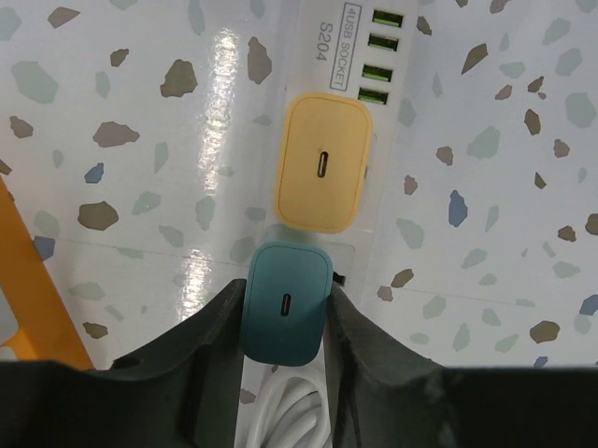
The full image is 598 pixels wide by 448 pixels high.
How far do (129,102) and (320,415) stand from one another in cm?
19.1

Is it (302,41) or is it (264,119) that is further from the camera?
(264,119)

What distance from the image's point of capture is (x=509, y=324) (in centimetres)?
21.4

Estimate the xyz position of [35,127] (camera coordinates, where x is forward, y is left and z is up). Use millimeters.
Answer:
(169, 127, 47)

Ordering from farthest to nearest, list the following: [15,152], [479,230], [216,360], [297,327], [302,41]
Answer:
[479,230]
[15,152]
[302,41]
[297,327]
[216,360]

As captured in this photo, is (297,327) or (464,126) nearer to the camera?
(297,327)

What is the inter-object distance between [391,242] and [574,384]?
167mm

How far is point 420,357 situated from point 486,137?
15.8 centimetres

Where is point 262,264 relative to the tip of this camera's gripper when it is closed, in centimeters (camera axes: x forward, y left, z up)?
(-2.9, 0.6, 1.2)

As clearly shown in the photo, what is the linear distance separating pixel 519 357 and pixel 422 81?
0.563ft

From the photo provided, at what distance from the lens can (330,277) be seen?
0.120 meters

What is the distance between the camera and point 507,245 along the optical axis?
205 mm

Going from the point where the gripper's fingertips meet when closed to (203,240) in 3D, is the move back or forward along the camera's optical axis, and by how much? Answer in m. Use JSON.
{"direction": "forward", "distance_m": 0.038}

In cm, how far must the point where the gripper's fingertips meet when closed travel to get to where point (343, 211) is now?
4.8

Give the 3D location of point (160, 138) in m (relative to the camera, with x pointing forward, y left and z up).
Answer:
(0.176, 0.070, 0.043)

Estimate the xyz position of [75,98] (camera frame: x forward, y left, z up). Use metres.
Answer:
(0.168, 0.107, 0.060)

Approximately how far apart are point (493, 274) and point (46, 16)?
0.259m

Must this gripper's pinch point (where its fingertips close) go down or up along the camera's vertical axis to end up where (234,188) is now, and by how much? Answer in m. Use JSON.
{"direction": "up", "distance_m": 0.044}

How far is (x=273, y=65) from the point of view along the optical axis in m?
0.175

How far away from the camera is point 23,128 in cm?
16.8

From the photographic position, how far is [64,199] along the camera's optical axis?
0.176 metres

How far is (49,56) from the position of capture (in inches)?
6.47

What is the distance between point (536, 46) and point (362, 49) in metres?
0.106

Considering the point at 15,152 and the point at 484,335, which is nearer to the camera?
the point at 15,152

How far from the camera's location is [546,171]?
0.200 metres

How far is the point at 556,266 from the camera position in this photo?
21.0 cm

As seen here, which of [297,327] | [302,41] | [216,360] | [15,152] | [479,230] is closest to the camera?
[216,360]
